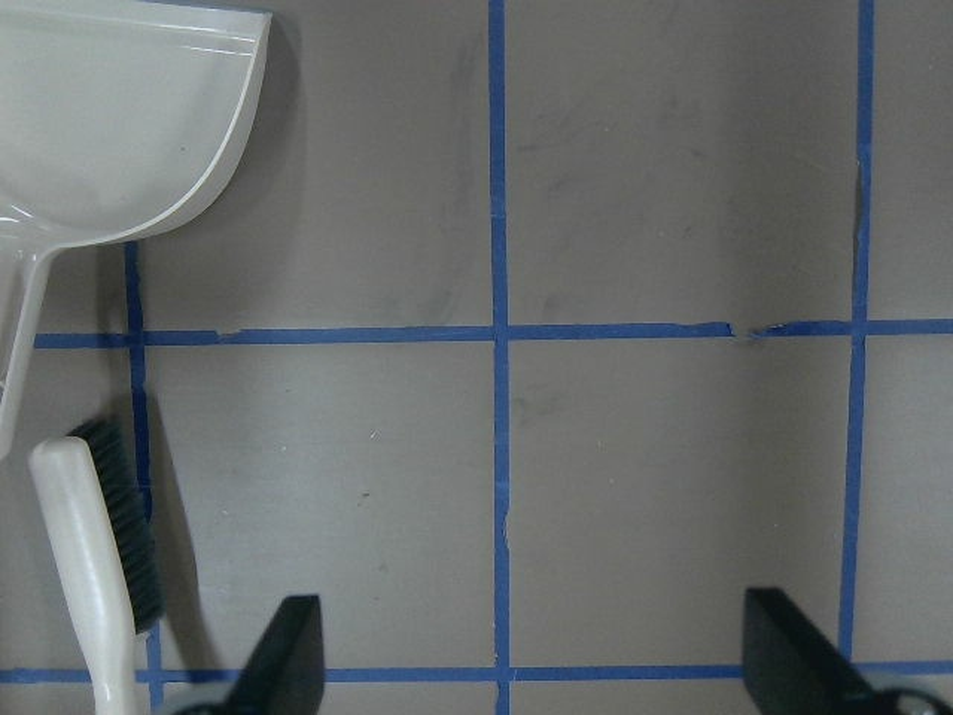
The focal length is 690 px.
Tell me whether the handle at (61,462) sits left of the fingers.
yes
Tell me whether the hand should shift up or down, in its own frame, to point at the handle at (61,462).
down
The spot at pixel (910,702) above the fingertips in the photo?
no
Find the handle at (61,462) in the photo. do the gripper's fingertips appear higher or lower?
lower
